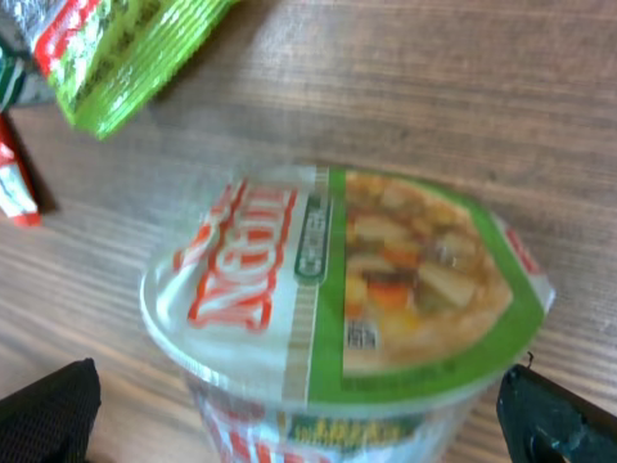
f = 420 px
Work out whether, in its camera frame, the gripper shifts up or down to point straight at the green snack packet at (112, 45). up
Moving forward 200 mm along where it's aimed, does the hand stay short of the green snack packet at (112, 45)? No.
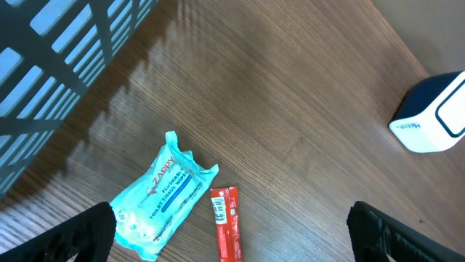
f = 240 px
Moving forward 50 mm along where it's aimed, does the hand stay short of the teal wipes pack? Yes.
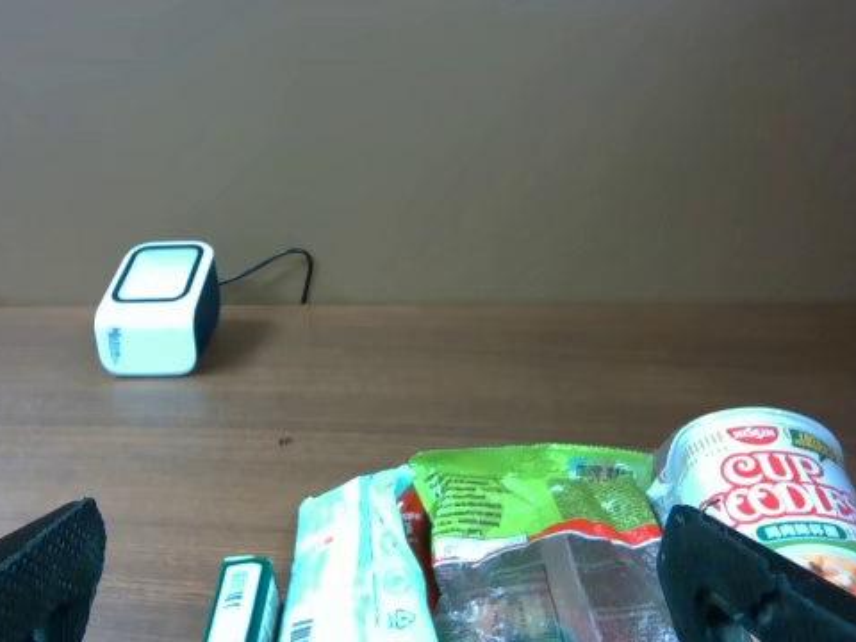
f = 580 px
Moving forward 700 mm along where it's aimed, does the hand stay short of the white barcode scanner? No.
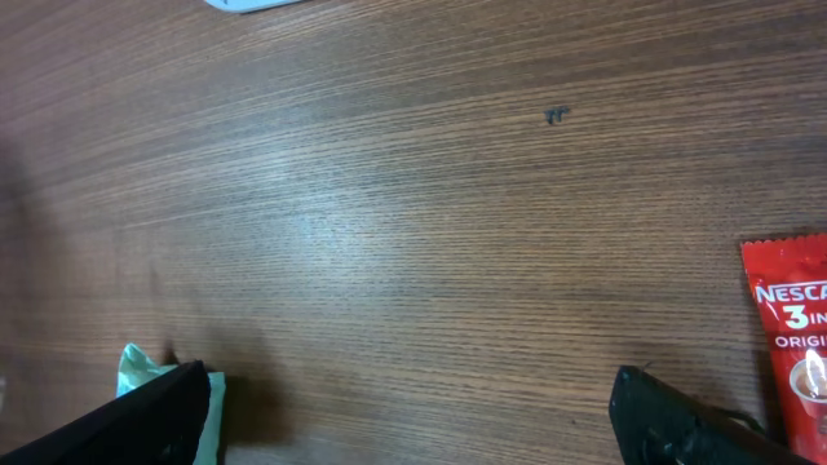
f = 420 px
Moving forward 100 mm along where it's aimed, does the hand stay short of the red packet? No.
